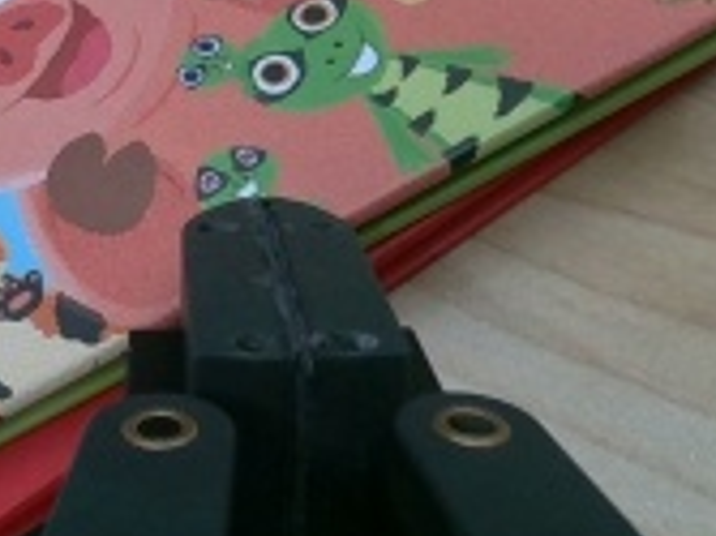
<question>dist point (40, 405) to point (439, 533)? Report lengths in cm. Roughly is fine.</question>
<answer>5</answer>
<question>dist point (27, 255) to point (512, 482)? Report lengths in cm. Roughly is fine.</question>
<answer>6</answer>
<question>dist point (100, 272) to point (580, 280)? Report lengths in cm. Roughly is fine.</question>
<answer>6</answer>
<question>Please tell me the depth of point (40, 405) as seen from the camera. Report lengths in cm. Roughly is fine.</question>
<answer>10</answer>
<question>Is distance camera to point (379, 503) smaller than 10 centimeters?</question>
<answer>Yes.</answer>
